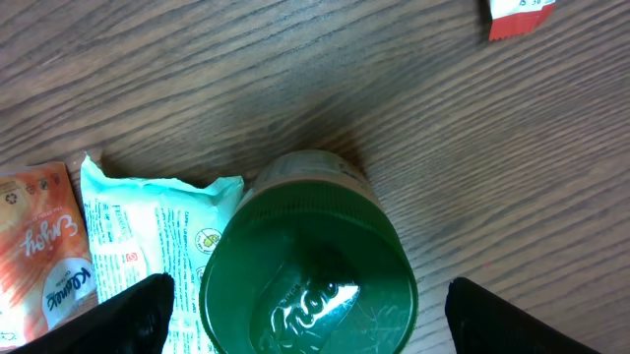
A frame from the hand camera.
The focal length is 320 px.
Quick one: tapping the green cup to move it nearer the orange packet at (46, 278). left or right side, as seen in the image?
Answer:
Right.
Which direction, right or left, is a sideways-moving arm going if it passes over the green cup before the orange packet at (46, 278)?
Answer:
Left.
